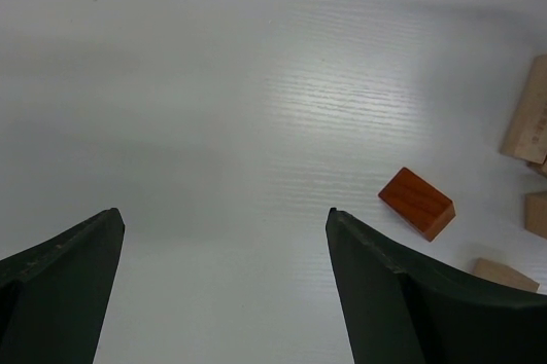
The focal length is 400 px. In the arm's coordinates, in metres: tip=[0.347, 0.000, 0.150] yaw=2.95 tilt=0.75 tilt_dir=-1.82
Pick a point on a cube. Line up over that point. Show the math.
Cube: pixel (544, 207)
Spot straight below the gripper: (220, 168)
Error right in the picture ≈ 0.236 m
Error up in the picture ≈ -0.031 m
Picture right, in the arm's axes = (cos(yaw), sin(yaw)) = (cos(2.95), sin(2.95)) = (-0.982, 0.190)
Picture up, in the arm's axes = (-sin(yaw), cos(yaw)) = (-0.190, -0.982)
Move = error right * picture right + error up * picture up = 0.236 * (-0.982, 0.190) + (-0.031) * (-0.190, -0.982) = (-0.226, 0.075) m
New position = tip + move = (0.347, 0.000) + (-0.226, 0.075) = (0.121, 0.075) m
Length of the move = sqrt((-0.226)^2 + 0.075^2) = 0.238 m
Lined up before moving (within 0.02 m)? 0.238 >= 0.02, so no
